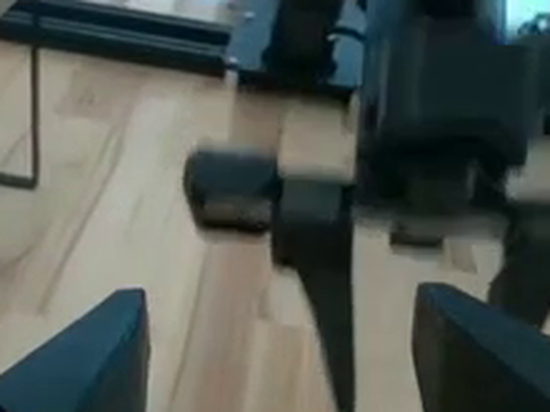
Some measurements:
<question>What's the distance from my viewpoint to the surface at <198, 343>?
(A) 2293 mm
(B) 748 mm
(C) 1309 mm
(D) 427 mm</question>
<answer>(D) 427 mm</answer>
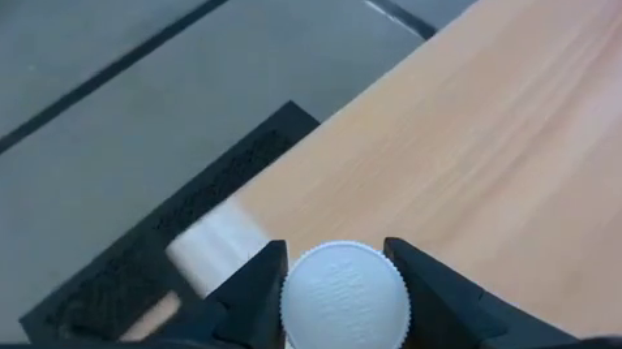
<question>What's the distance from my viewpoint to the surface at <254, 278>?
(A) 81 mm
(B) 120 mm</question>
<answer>(A) 81 mm</answer>
